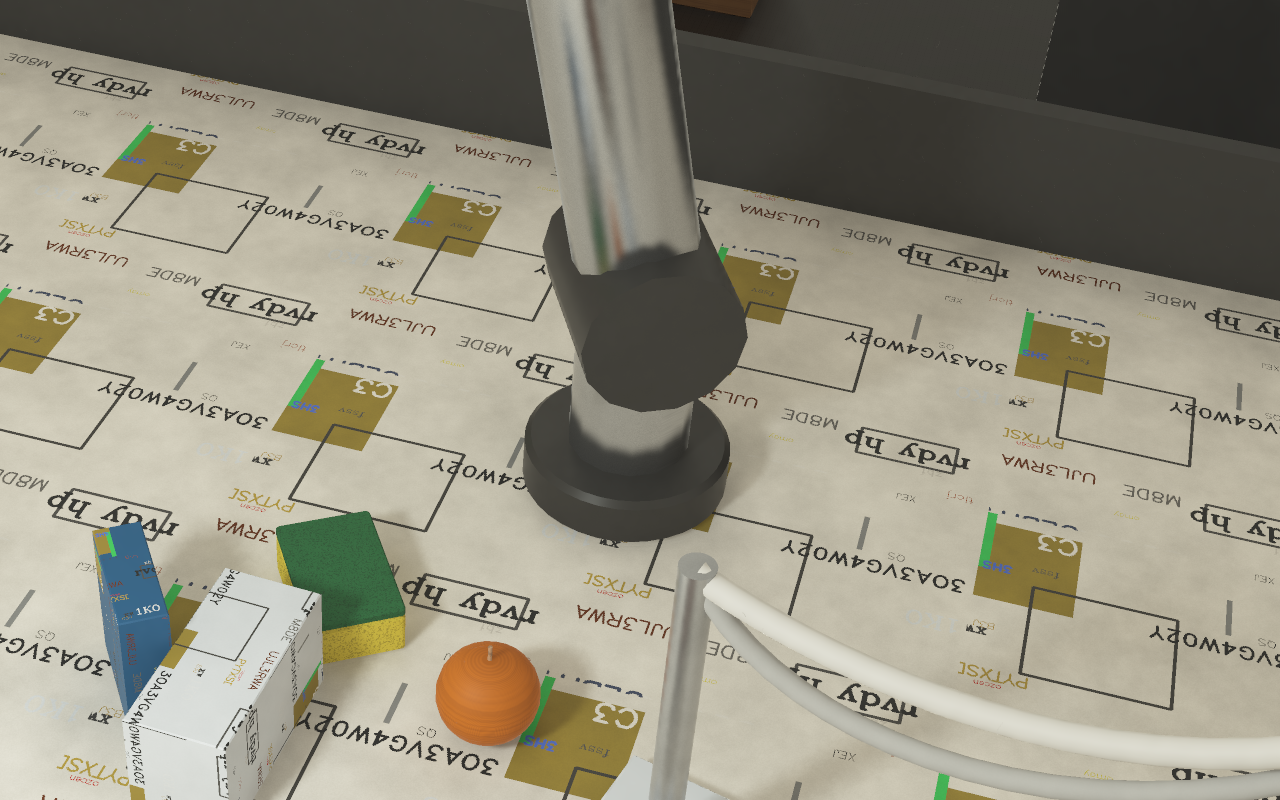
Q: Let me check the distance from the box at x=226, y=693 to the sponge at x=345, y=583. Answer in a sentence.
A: Between the box at x=226, y=693 and the sponge at x=345, y=583, the distance is 0.14 m.
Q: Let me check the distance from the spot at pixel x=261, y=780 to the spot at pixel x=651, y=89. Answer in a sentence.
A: Between the spot at pixel x=261, y=780 and the spot at pixel x=651, y=89, the distance is 0.44 m.
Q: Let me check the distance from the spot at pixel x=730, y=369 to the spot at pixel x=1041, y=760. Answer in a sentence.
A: Between the spot at pixel x=730, y=369 and the spot at pixel x=1041, y=760, the distance is 0.30 m.
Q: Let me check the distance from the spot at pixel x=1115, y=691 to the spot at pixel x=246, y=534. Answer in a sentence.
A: Between the spot at pixel x=1115, y=691 and the spot at pixel x=246, y=534, the distance is 0.55 m.
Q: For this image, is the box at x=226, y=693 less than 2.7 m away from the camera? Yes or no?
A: Yes.
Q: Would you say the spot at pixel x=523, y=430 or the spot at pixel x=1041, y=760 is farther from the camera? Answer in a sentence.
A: Comparing how far the spot at pixel x=523, y=430 and the spot at pixel x=1041, y=760 are from the camera, the farther is the spot at pixel x=523, y=430.
